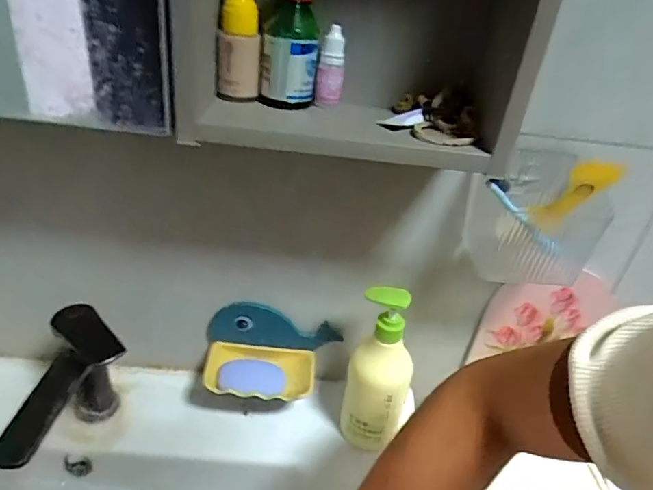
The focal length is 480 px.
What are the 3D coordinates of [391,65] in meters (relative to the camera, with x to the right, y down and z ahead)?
(0.066, -0.185, 0.489)

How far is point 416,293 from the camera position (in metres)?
0.589

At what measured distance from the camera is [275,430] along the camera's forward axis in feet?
1.918

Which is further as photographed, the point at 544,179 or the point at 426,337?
the point at 426,337

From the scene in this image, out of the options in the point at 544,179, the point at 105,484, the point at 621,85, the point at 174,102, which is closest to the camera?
the point at 174,102

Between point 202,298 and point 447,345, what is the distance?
1.065ft

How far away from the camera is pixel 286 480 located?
55.6 cm

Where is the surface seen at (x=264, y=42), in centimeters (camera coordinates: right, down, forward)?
(-4.9, -16.1, 37.9)

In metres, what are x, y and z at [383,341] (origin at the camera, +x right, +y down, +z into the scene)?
(0.061, 0.103, 0.504)

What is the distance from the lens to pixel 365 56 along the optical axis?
0.479 metres

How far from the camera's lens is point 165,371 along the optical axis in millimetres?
622

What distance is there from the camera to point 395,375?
51.7cm

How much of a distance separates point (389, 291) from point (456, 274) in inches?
4.51

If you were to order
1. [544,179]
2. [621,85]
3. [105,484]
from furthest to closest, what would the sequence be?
[105,484], [544,179], [621,85]

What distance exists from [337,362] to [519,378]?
329mm

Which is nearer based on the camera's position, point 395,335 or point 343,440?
point 395,335

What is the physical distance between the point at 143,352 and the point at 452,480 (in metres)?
0.443

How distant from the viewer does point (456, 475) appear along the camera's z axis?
1.063 ft

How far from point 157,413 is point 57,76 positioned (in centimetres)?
71.2

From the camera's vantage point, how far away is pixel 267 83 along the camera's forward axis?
15.41 inches

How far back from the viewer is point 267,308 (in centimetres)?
57.1

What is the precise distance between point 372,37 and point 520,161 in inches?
7.58

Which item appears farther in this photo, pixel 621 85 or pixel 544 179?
pixel 544 179
